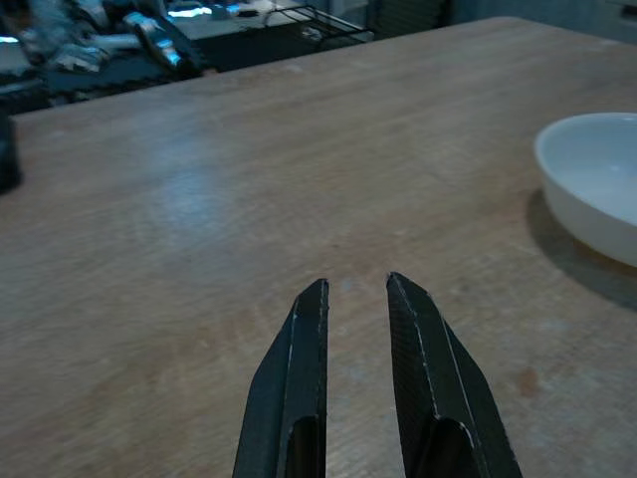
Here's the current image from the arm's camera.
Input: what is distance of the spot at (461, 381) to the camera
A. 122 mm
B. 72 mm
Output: B. 72 mm
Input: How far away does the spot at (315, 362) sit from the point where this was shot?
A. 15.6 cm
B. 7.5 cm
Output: B. 7.5 cm
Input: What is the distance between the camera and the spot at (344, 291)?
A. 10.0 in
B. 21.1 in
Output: A. 10.0 in
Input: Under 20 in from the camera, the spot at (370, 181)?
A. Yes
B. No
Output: A. Yes
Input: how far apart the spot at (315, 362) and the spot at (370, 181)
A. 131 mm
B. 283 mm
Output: B. 283 mm
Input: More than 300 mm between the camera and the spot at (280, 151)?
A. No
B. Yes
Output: B. Yes
